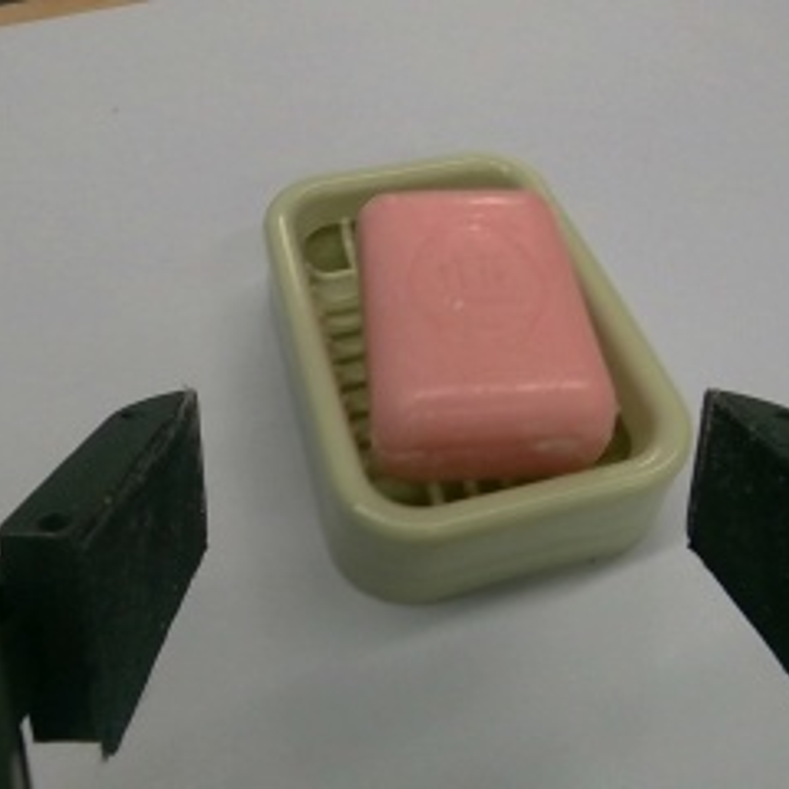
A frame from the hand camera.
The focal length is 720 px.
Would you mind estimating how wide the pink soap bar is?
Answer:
It measures about 0.052 m.
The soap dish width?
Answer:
My estimate is 0.086 m.
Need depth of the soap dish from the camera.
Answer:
I'd say 0.148 m.
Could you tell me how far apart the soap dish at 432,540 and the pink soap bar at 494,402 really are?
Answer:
Somewhere around 0.032 m.
